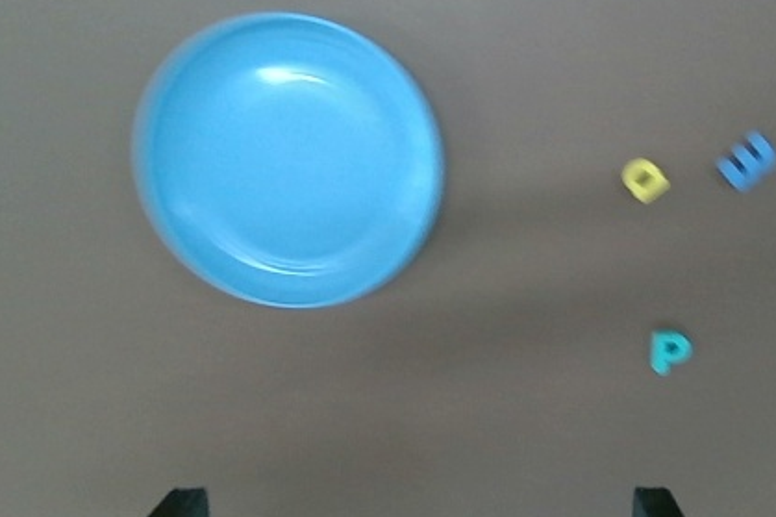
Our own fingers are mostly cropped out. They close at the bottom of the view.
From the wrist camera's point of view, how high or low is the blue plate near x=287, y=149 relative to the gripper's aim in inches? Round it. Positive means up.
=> 4
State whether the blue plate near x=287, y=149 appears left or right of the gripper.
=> left
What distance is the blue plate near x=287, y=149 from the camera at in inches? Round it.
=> 19
